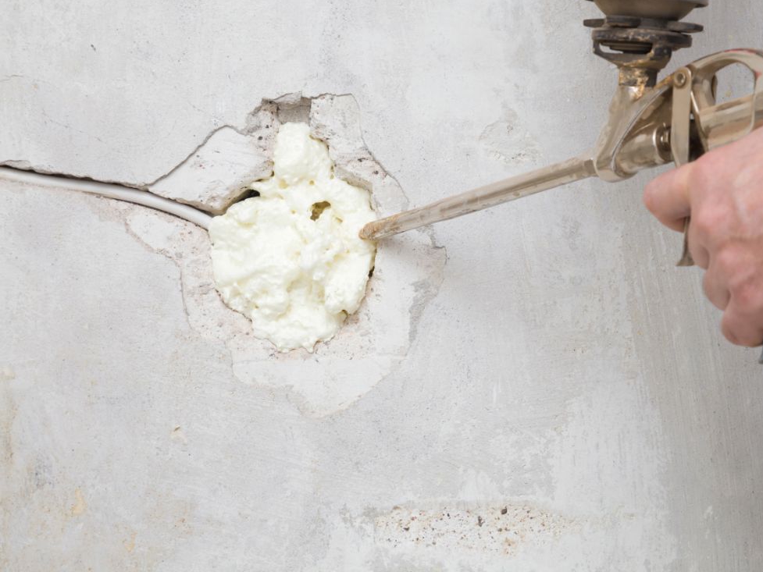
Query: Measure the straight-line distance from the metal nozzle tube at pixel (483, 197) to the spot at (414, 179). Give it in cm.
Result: 16.3 centimetres
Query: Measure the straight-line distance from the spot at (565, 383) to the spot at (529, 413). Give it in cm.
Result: 4.1 centimetres
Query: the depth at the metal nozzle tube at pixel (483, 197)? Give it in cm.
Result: 91.1 centimetres
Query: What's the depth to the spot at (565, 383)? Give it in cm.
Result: 110.6 centimetres
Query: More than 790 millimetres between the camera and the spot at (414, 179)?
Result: Yes
